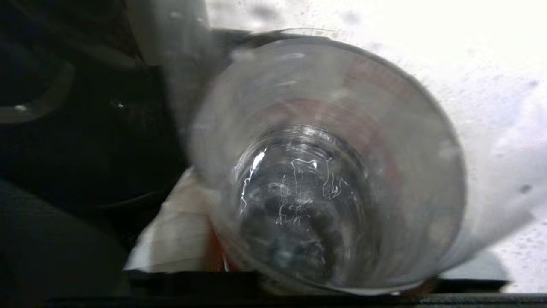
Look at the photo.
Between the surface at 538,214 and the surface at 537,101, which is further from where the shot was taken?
the surface at 537,101
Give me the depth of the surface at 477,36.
23.1 cm
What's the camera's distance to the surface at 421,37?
22.6 cm
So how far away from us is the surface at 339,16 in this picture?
22.9 cm
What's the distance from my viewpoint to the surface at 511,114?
20.1 cm
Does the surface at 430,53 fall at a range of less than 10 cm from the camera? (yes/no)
no
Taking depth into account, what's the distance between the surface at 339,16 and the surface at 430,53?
8.0 cm
